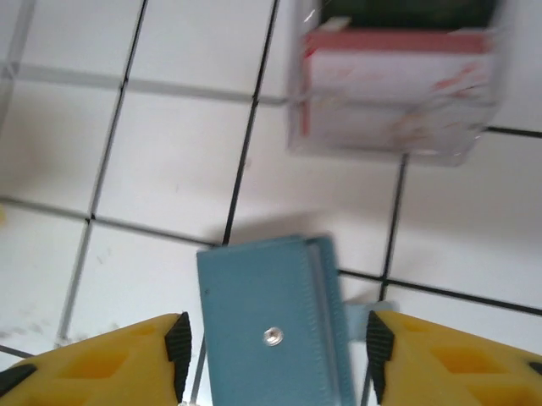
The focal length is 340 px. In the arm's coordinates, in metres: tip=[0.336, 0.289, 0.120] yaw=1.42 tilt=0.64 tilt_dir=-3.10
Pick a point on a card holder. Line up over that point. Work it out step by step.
Card holder: pixel (271, 331)
Where the gripper would land: (300, 296)
Gap right in the picture ≈ -0.016 m
Gap up in the picture ≈ -0.019 m
Picture right, in the arm's axes = (cos(yaw), sin(yaw)) = (cos(1.42), sin(1.42)) = (0.150, 0.989)
Picture up, in the arm's axes = (-sin(yaw), cos(yaw)) = (-0.989, 0.150)
Move = gap right * picture right + gap up * picture up = -0.016 * (0.150, 0.989) + (-0.019) * (-0.989, 0.150) = (0.016, -0.019) m
Target = tip + move = (0.336, 0.289) + (0.016, -0.019) = (0.352, 0.270) m
Length of the move = sqrt(0.016^2 + (-0.019)^2) = 0.025 m
Lined up already (within 0.02 m)? 0.025 >= 0.02, so no
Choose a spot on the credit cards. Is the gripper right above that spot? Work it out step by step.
Credit cards: pixel (399, 76)
Where the gripper would land: (300, 296)
Gap right in the picture ≈ 0.053 m
Gap up in the picture ≈ 0.107 m
Picture right, in the arm's axes = (cos(yaw), sin(yaw)) = (cos(1.42), sin(1.42)) = (0.150, 0.989)
Picture up, in the arm's axes = (-sin(yaw), cos(yaw)) = (-0.989, 0.150)
Move = gap right * picture right + gap up * picture up = 0.053 * (0.150, 0.989) + 0.107 * (-0.989, 0.150) = (-0.098, 0.068) m
Target = tip + move = (0.336, 0.289) + (-0.098, 0.068) = (0.238, 0.357) m
Length of the move = sqrt((-0.098)^2 + 0.068^2) = 0.119 m
Lined up (within 0.02 m)? 0.119 >= 0.02, so no
